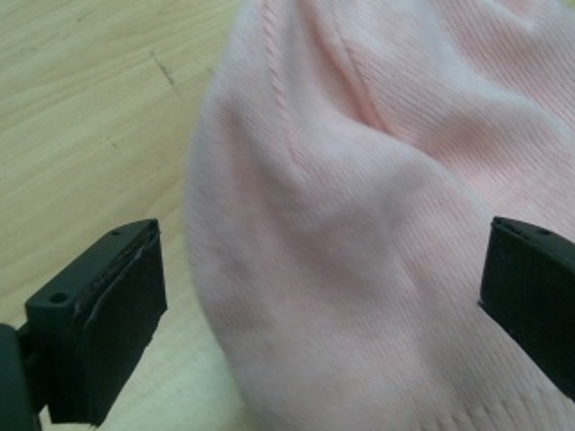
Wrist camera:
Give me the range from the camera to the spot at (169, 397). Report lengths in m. around 0.150 m
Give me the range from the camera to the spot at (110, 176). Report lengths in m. around 0.188 m
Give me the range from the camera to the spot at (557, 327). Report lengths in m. around 0.075 m
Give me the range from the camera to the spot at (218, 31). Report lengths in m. around 0.219 m
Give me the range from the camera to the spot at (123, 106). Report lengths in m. around 0.203 m
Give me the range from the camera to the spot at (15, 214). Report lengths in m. around 0.184 m
